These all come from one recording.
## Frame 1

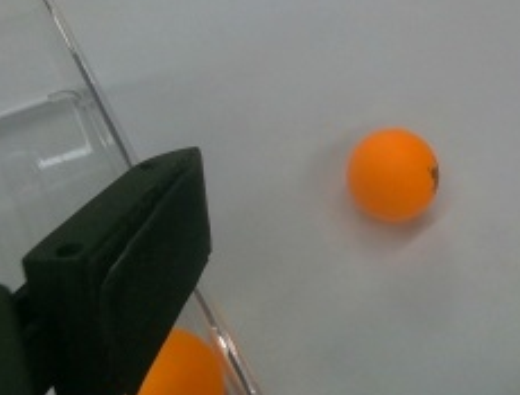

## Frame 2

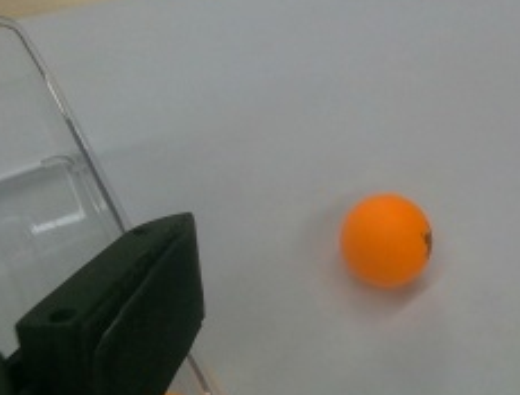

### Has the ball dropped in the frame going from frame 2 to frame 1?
No.

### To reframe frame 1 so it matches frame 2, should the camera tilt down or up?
Up.

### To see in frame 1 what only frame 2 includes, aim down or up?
Up.

